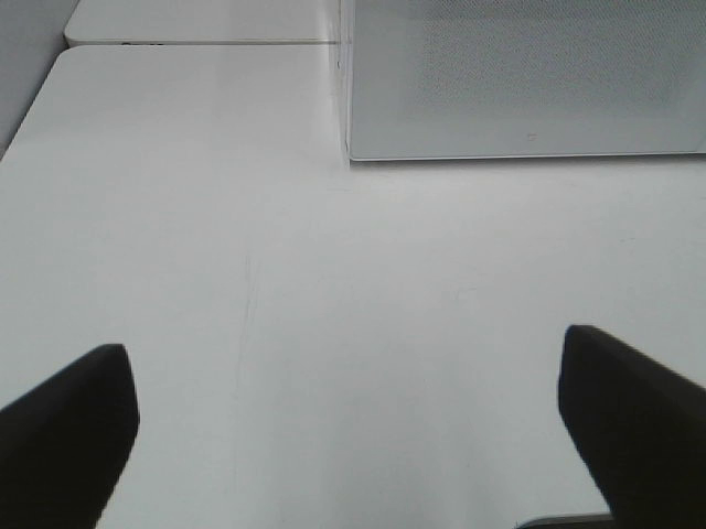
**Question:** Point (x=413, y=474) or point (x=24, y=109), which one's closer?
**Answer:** point (x=413, y=474)

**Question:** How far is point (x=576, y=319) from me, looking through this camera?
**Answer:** 424 mm

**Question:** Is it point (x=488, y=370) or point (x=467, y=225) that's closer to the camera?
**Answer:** point (x=488, y=370)

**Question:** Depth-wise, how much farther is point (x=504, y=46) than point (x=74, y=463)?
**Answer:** 342 mm

